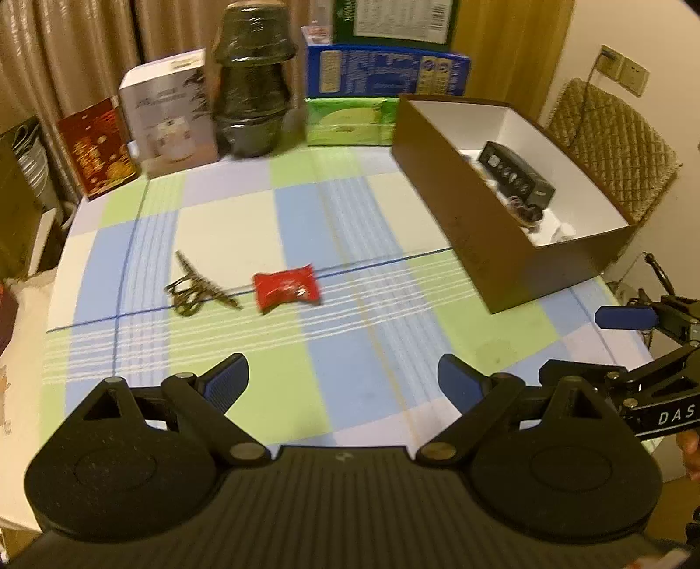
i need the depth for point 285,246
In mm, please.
Approximately 406 millimetres.
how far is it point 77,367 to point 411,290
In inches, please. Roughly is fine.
Somewhere around 16 inches.
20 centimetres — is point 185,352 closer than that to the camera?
no
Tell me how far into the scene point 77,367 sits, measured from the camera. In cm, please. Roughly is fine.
Approximately 28 centimetres.
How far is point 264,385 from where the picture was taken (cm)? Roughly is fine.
30 centimetres, roughly.
